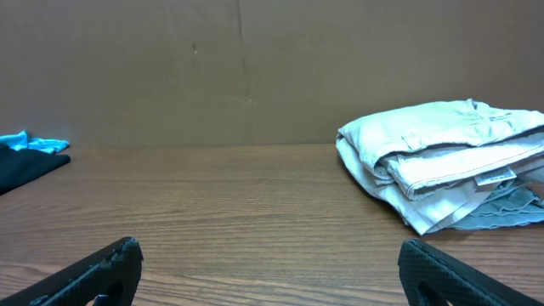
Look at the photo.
1. Is the white label leftward or rightward of the gripper? Return JSON.
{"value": "right"}
2. 49 centimetres forward along the gripper axis — would that still leave it short of the white label? Return JSON.
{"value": false}
